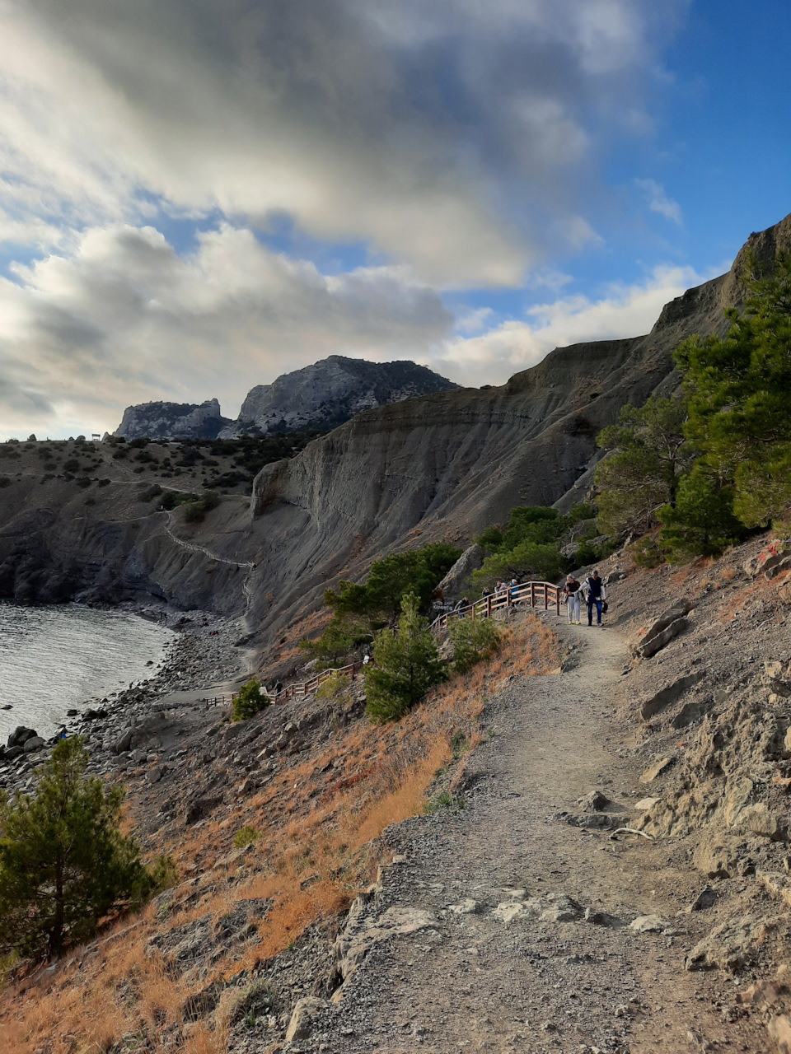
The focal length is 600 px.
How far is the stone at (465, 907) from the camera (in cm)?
564.8
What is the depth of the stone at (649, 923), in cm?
503.5
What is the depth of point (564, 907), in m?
5.379
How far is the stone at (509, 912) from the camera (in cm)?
549.2
